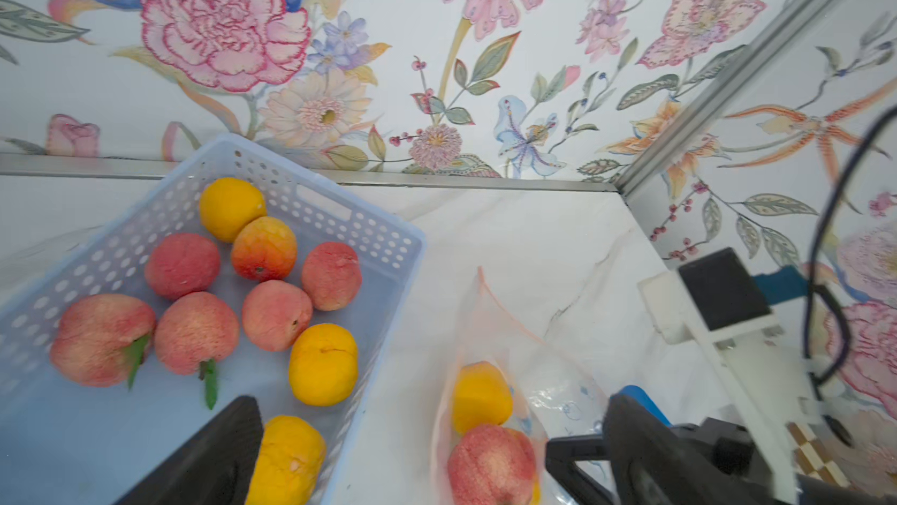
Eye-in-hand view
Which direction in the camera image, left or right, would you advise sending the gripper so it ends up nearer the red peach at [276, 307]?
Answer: Left.
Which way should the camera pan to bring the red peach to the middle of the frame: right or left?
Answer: Left.
